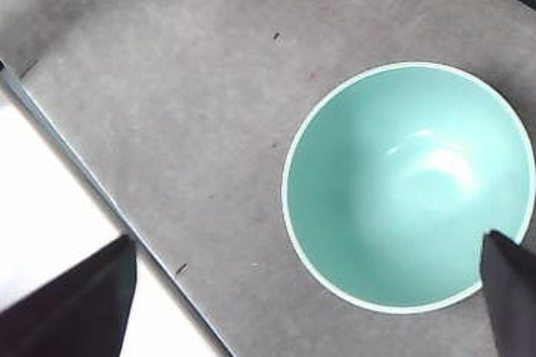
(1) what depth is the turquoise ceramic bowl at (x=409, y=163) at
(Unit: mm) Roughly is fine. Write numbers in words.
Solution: Three hundred sixty-three millimetres
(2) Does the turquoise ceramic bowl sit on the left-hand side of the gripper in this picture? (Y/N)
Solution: N
